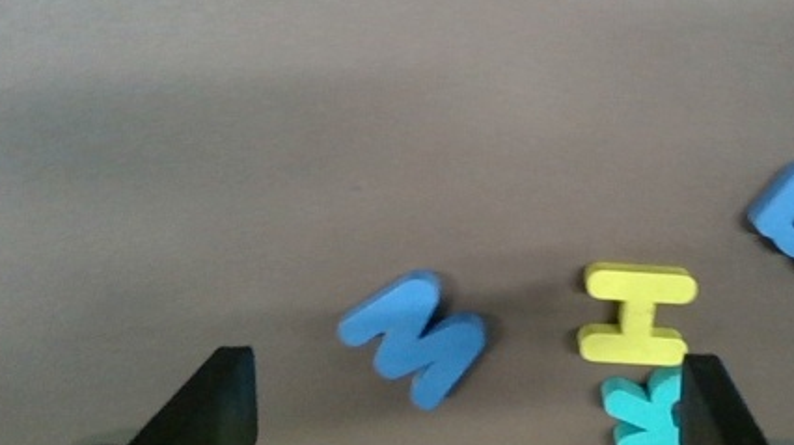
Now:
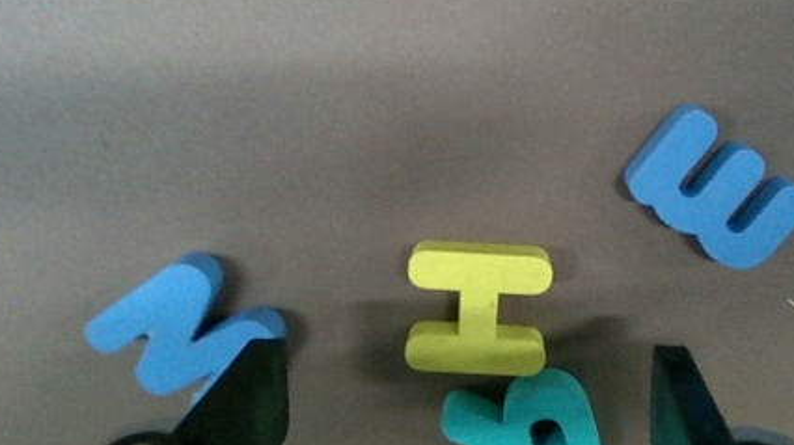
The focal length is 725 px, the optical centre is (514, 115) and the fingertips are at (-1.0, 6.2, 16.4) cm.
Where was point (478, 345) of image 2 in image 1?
[637, 342]
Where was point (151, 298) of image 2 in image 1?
[390, 305]
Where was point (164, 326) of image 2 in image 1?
[399, 326]
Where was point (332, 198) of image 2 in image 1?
[531, 229]
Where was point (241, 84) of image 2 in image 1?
[466, 142]
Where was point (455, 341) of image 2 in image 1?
[619, 339]
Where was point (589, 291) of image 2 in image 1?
[718, 301]
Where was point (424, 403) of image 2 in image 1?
[589, 386]
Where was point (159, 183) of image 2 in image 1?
[400, 217]
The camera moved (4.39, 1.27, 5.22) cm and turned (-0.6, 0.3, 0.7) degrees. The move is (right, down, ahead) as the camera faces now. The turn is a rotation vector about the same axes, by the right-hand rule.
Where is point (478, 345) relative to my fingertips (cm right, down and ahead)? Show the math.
Same point in image 1: (637, 342)
Lens distortion: small
Without the rotation = (637, 342) rotated by (0.6, -0.3, -0.7) degrees = (635, 332)
Shift in x = 635 - 478 = 157 px
Pixels from centre = 635 - 514 = 121 px
Depth = (focal length · move right - pixels from centre · move ahead) / shift = (725 · 4.39 - 121 · 5.22) / 157 = (3182.75 - 631.62) / 157 = 2551.13 / 157 = 16.2 cm
Right of the camera = (x - centre x) · depth / focal length = (478 - 514) · 16.2 / 725 = -0.8 cm
Down from the camera = (y - centre y) · depth / focal length = (345 - 115) · 16.2 / 725 = 5.1 cm
From the fingertips = (right, down, depth) - fingertips = (-0.8, 5.1, 16.2) - (-1.0, 6.2, 16.4) = (0.2, -1.1, -0.2) cm
Between the fingers? maybe
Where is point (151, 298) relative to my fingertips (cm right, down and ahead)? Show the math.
Same point in image 1: (390, 305)
Lens distortion: small
Without the rotation = (390, 305) rotated by (0.6, -0.3, -0.7) degrees = (389, 299)
Shift in x = 389 - 151 = 238 px
Pixels from centre = 389 - 514 = -125 px
Depth = (focal length · move right - pixels from centre · move ahead) / shift = (725 · 4.39 - (-125) · 5.22) / 238 = (3182.75 - (-652.5)) / 238 = 3835.25 / 238 = 16.1 cm
Right of the camera = (x - centre x) · depth / focal length = (151 - 514) · 16.1 / 725 = -8.1 cm
Down from the camera = (y - centre y) · depth / focal length = (298 - 115) · 16.1 / 725 = 4.1 cm
From the fingertips = (right, down, depth) - fingertips = (-8.1, 4.1, 16.1) - (-1.0, 6.2, 16.4) = (-7.1, -2.1, -0.3) cm
Between the fingers? no
